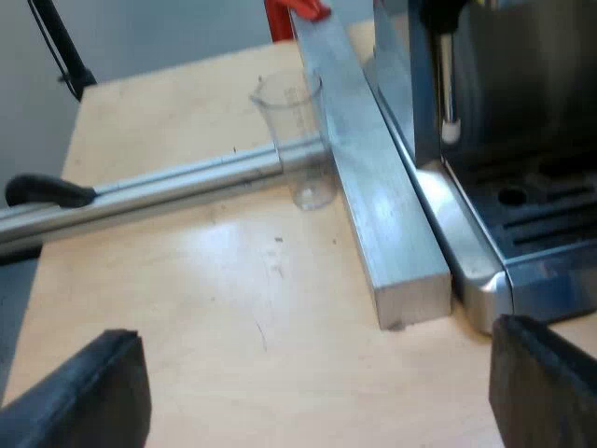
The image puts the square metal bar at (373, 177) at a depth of 44 centimeters.
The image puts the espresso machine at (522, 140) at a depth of 43 centimeters.
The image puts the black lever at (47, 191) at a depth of 53 centimeters.
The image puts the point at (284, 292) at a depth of 45 centimeters.
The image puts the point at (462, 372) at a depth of 37 centimeters.
